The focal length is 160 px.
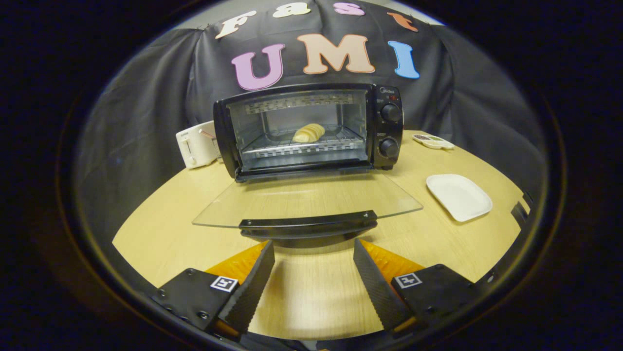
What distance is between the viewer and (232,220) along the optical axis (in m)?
0.23

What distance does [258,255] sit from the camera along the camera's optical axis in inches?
4.34

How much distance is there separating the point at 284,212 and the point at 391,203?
0.563 feet

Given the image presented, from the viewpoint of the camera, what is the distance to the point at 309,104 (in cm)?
29.0

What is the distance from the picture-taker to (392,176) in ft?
1.01

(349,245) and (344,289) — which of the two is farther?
(349,245)

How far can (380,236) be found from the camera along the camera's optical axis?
0.597 feet

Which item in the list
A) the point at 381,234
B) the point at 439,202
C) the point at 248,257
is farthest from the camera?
the point at 439,202

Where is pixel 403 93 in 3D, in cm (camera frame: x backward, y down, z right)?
(-61.3, -52.9, 46.1)

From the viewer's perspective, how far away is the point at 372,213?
0.503 feet

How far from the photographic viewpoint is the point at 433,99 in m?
0.60

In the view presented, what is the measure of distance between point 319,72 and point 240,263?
0.83 m

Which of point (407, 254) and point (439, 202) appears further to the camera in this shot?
point (439, 202)

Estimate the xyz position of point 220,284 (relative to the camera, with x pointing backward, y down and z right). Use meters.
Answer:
(-0.057, 0.064, -0.051)

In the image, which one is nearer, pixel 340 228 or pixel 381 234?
pixel 340 228

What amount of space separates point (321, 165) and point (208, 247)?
0.26m

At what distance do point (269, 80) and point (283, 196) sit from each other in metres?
0.71

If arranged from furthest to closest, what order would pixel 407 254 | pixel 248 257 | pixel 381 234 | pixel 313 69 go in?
pixel 313 69, pixel 381 234, pixel 407 254, pixel 248 257

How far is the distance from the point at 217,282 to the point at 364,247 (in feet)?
0.38

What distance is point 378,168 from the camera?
332 millimetres

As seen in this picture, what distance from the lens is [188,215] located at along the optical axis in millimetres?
243

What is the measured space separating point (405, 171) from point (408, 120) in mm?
605

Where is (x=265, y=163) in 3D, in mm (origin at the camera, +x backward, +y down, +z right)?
(-319, -44, -102)
